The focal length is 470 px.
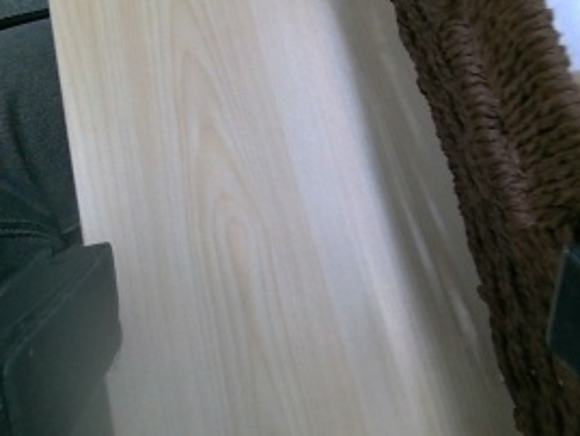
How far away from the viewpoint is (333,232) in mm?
215

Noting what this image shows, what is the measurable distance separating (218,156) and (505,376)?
0.527 ft

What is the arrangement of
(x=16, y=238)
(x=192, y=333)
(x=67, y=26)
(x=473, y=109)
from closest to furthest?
(x=473, y=109) < (x=192, y=333) < (x=67, y=26) < (x=16, y=238)

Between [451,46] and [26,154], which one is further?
[26,154]

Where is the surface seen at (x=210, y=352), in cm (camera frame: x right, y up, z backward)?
(-3.6, -6.0, -20.8)

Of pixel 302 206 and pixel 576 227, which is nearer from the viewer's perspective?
pixel 576 227

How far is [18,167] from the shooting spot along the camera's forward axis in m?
0.330

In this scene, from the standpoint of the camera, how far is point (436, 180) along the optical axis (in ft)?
0.704

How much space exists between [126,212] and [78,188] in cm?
2.9

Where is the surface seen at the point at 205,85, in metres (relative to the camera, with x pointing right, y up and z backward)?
(-0.043, 0.068, -0.241)

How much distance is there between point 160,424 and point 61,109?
0.778 ft

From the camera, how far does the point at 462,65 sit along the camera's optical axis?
6.31 inches

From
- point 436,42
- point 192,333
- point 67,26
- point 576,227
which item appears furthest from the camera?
point 67,26

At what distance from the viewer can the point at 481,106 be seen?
156 millimetres

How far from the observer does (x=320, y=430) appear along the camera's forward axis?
7.67 inches

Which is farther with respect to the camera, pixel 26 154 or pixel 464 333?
pixel 26 154

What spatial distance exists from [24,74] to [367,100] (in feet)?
0.841

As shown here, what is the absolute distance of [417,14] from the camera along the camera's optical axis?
21.1cm

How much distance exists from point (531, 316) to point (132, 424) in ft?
0.553

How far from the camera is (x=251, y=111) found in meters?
0.234

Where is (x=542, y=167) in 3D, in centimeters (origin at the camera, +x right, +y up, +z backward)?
(6.2, 1.2, -11.5)

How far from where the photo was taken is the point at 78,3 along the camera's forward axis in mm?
263

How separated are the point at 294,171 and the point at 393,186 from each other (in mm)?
47
